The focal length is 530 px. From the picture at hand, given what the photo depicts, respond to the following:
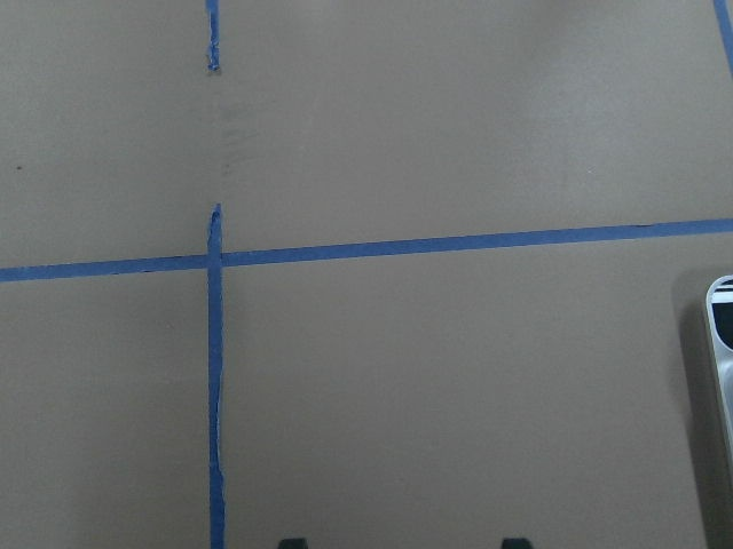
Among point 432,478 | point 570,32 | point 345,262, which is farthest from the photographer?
point 570,32

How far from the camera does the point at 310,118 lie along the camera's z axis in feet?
1.310

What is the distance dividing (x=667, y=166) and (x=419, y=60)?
19.9 cm

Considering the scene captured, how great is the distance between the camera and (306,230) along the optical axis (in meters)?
0.382

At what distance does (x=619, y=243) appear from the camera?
1.237 ft

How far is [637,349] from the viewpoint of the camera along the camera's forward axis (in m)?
0.362

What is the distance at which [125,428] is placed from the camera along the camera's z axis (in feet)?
1.165

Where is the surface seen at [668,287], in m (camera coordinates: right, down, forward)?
(0.209, 0.007, 0.370)

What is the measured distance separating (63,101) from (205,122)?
0.111m

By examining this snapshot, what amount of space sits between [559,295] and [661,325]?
7.1 centimetres

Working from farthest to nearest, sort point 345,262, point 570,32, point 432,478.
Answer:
1. point 570,32
2. point 345,262
3. point 432,478

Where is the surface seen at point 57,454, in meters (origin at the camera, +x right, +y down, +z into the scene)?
(-0.205, 0.118, 0.352)

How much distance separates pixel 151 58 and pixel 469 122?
0.248 metres

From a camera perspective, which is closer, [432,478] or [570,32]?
[432,478]

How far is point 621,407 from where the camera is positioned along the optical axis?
354 millimetres

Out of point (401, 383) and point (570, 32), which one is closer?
point (401, 383)

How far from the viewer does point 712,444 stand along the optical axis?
1.143 feet

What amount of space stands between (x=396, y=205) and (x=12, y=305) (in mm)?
280

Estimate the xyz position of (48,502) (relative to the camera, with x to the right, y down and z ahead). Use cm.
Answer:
(-20.8, 14.7, 34.6)

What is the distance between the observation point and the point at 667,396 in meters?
0.355

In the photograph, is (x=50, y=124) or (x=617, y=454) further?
(x=50, y=124)

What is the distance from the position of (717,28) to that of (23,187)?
54.0 centimetres

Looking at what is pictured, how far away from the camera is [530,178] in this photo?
0.388 metres
